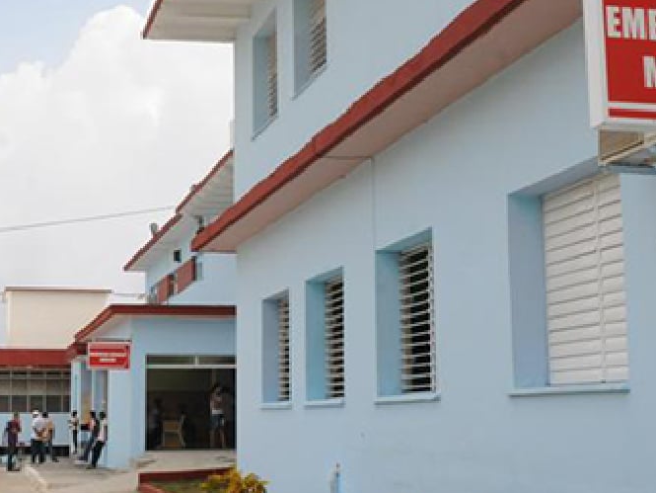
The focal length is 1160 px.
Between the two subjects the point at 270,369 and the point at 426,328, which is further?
the point at 270,369

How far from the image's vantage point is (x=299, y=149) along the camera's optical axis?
13.8m

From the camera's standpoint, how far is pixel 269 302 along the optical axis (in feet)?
52.1

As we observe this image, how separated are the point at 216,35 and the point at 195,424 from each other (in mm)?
21565

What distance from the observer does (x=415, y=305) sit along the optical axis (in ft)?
36.4

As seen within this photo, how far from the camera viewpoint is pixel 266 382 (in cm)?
1575

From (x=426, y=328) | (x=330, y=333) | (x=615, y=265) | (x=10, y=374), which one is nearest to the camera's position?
(x=615, y=265)

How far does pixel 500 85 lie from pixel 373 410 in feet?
12.8

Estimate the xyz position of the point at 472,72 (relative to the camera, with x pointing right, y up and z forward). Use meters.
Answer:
(1.07, 1.29, 8.70)

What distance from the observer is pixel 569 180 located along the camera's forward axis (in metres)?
7.99

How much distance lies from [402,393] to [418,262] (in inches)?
49.7

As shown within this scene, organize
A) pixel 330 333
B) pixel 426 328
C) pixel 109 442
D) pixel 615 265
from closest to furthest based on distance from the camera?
pixel 615 265 → pixel 426 328 → pixel 330 333 → pixel 109 442

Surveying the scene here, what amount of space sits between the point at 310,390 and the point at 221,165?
1159cm

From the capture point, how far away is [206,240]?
17.2 meters

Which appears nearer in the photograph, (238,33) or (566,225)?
(566,225)

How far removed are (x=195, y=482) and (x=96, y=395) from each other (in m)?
16.5

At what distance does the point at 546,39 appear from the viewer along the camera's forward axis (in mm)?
7842

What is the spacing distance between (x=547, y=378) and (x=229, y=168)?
55.2 ft

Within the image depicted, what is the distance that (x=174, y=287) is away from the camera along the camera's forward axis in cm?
3594

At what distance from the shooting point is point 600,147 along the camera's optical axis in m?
6.53

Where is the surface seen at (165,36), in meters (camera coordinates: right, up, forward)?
(-2.51, 3.25, 17.81)

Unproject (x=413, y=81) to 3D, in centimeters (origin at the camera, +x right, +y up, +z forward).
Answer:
(66, 127, 896)
